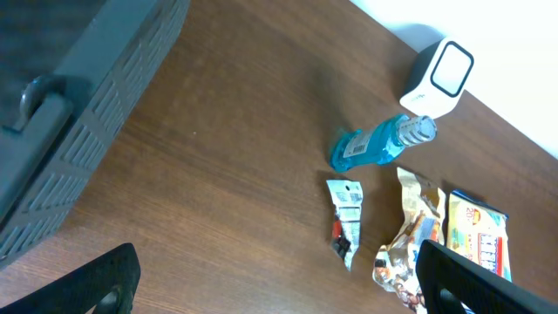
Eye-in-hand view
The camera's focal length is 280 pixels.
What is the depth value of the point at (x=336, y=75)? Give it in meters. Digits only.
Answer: 0.503
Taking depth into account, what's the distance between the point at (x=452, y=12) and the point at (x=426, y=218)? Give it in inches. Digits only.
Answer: 14.3
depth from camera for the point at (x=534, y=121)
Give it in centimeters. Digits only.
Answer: 65.0
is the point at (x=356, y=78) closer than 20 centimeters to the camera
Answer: No.
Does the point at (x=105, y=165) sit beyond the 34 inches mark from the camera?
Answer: No.
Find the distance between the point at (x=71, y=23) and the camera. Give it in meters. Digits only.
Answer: 0.340
